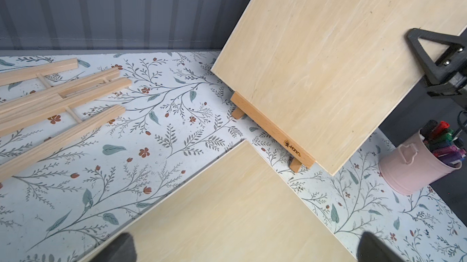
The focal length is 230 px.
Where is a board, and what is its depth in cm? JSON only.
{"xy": [239, 253], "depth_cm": 31.9}
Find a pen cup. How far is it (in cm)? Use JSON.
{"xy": [411, 167], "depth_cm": 46.8}
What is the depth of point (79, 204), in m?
0.29
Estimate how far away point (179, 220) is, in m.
0.32
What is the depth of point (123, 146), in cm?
36.2
